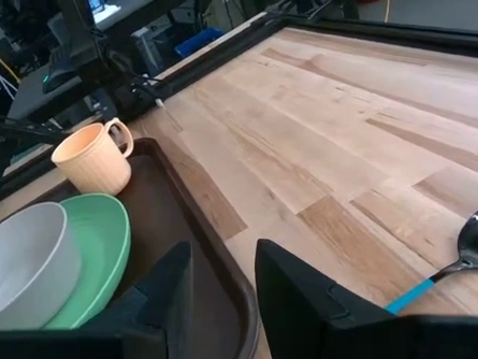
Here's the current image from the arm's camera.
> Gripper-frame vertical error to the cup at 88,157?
Down 6.3 centimeters.
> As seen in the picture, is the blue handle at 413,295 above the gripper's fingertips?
Nope.
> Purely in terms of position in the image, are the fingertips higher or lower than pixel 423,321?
Higher.
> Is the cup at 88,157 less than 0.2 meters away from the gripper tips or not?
Nope
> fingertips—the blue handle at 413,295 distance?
Roughly 19.6 centimeters.
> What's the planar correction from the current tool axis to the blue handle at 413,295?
Right 14.2 centimeters, down 9.0 centimeters.
